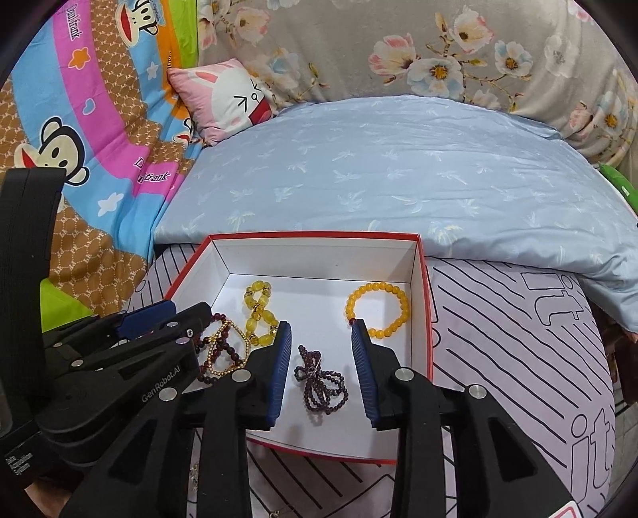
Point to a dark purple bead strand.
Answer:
(321, 382)

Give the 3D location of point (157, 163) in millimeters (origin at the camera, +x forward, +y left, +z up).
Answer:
(481, 407, 261)

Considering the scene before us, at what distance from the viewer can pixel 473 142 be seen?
1.513ft

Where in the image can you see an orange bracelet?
(379,309)

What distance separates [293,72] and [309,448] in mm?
1095

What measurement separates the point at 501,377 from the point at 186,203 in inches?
20.75

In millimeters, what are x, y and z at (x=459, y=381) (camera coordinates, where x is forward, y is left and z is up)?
(169, -117, -96)

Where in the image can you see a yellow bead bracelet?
(261, 314)

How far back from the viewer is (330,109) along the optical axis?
2.462 feet

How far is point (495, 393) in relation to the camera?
0.15 metres

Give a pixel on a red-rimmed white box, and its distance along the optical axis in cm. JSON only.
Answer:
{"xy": [314, 236], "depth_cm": 23.9}

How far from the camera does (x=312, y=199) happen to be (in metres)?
0.34

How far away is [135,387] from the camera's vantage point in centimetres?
6.1

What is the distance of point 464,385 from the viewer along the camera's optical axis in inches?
6.49

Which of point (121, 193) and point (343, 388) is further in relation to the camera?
point (121, 193)

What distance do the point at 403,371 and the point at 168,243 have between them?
44.4 cm

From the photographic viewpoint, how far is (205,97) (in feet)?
2.00

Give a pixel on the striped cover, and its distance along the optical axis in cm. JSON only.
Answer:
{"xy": [518, 358], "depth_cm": 16.4}

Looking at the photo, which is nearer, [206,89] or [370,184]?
[370,184]

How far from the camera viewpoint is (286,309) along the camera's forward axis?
10.01 inches

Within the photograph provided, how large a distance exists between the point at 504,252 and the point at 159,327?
327 mm
